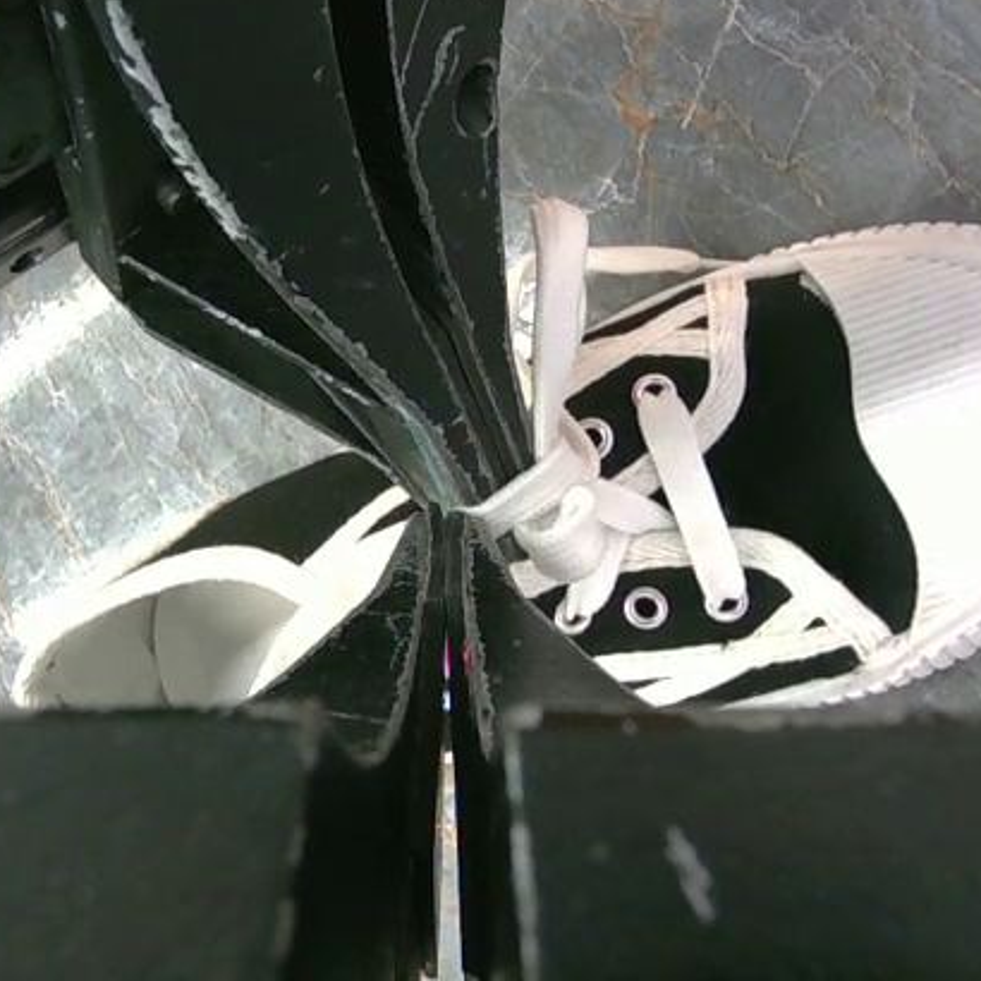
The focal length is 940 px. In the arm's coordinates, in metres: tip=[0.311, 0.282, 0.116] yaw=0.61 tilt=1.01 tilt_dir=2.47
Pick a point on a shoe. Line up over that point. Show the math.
Shoe: at (831, 460)
Spot straight below the gripper: (617, 516)
Gap right in the image ≈ 0.054 m
Gap up in the image ≈ 0.013 m
Image right, in the arm's axes = (cos(yaw), sin(yaw)) = (cos(0.61), sin(0.61)) = (0.820, 0.573)
Image up, in the arm's axes = (-sin(yaw), cos(yaw)) = (-0.573, 0.820)
Move = gap right × image right + gap up × image up = 0.054 × (0.820, 0.573) + 0.013 × (-0.573, 0.820) = (0.037, 0.042) m
Goal = tip + move = (0.311, 0.282) + (0.037, 0.042) = (0.348, 0.324) m
Distance to move = √(0.037² + 0.042²) = 0.056 m
Already lined up (within 0.02 m)? 0.056 ≥ 0.02, so no
